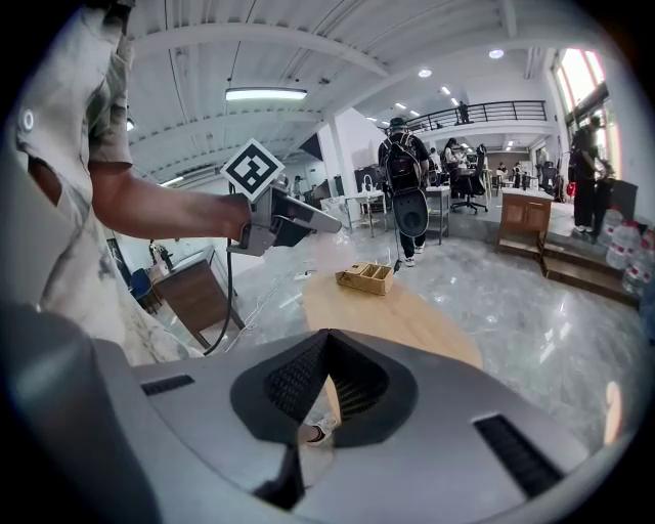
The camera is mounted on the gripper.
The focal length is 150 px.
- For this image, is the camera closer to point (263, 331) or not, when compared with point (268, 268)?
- Yes
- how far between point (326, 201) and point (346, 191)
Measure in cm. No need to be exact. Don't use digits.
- Fifty-two centimetres
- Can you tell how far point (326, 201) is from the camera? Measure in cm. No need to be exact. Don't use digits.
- Three hundred fifty-six centimetres
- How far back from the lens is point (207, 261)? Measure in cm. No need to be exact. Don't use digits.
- One hundred seven centimetres
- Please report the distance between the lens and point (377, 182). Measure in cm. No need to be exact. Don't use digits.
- Three hundred seventeen centimetres
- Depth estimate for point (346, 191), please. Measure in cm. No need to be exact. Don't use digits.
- Three hundred fifty-five centimetres
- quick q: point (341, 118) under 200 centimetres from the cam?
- No
